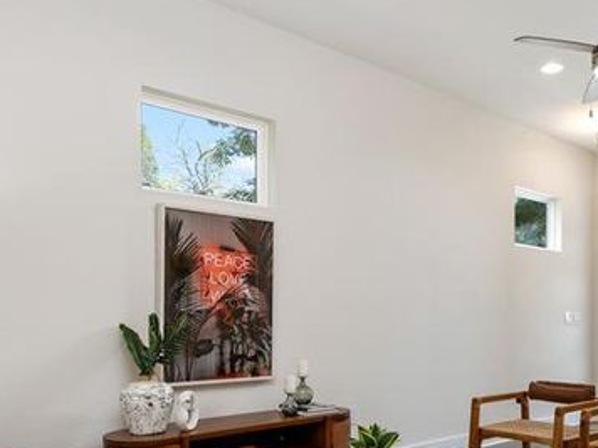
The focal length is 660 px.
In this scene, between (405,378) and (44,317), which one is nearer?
(44,317)

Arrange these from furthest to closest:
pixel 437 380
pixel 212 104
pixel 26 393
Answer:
pixel 437 380 > pixel 212 104 > pixel 26 393

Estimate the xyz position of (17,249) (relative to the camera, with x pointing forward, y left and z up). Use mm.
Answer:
(3418, 1328, -150)

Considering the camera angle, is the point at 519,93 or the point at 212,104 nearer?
the point at 212,104

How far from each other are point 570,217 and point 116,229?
483cm

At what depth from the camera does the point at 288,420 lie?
3.72 metres

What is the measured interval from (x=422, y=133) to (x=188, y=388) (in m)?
2.80

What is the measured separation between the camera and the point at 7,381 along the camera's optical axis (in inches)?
130

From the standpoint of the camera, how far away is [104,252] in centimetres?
367

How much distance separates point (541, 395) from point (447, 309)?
136cm

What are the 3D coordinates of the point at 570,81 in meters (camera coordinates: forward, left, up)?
(5.11, -2.16, 1.11)

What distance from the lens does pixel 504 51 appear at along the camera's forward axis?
4665mm

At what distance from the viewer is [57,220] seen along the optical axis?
3.55 metres

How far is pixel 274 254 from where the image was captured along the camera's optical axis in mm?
4282

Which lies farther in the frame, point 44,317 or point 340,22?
point 340,22

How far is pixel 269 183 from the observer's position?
14.4 ft

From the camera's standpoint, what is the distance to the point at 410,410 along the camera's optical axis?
193 inches

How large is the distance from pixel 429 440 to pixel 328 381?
1.19 metres

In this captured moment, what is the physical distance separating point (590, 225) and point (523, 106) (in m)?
1.98

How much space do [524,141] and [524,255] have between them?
3.62 ft

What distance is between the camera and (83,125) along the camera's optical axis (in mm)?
3699

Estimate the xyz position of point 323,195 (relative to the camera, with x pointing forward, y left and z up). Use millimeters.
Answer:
(4618, -198, 176)

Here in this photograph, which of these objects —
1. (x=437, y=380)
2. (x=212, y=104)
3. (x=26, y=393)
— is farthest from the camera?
(x=437, y=380)
